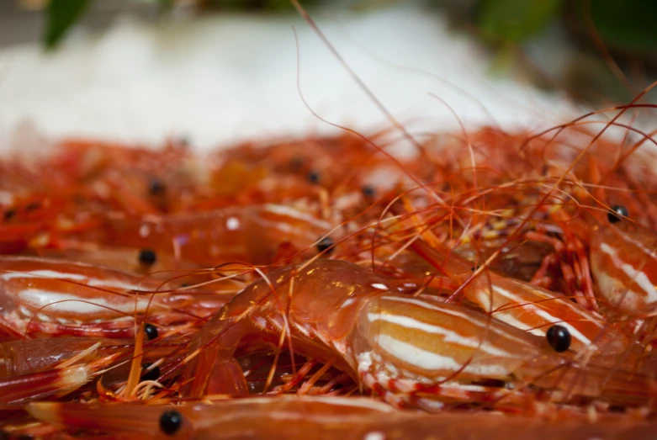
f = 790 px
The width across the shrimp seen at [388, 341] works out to 3.2 cm.
